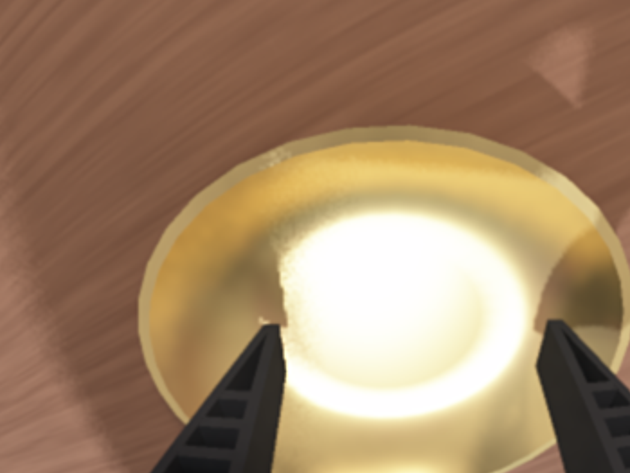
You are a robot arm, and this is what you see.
I need the actual distance from pixel <155, 437> to the bowl at <387, 303>, not the on-screen one. Round it.
=> approximately 12 centimeters
How far is pixel <591, 65> to pixel <481, 407>? Round it.
=> approximately 11 centimeters
how far between pixel <2, 418> and pixel <17, 374>
Round it.
=> approximately 4 centimeters
what is distance of the bowl at <387, 303> to the camera
Round it.
=> approximately 14 centimeters
So is pixel <2, 418> further from the camera than 44 centimeters, would you say? Answer yes or no.
=> no
Check if pixel <481, 407> is closer to camera than pixel <155, 437>. Answer yes or no.
=> yes
